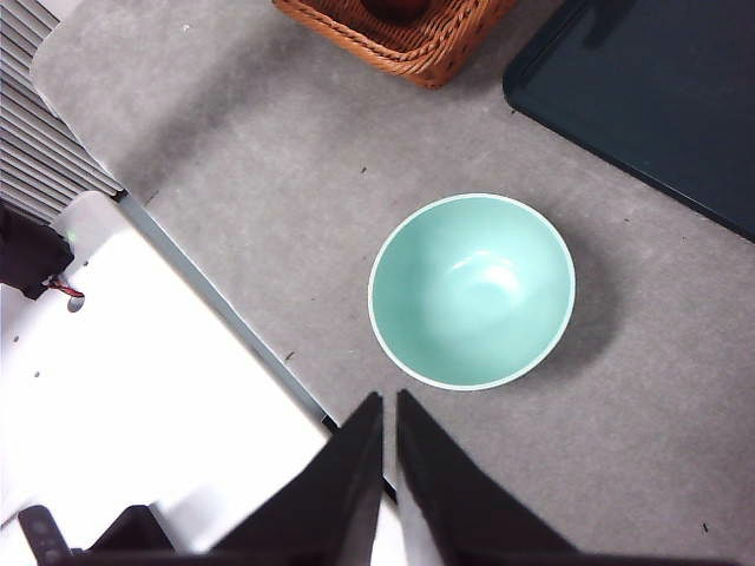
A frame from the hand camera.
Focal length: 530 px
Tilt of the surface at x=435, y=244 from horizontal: 62°
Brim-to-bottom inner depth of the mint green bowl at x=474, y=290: 4.5cm
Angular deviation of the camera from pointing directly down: 28°
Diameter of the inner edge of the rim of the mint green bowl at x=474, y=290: 11.7cm
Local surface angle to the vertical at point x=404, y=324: 31°
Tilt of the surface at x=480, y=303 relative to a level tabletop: 2°
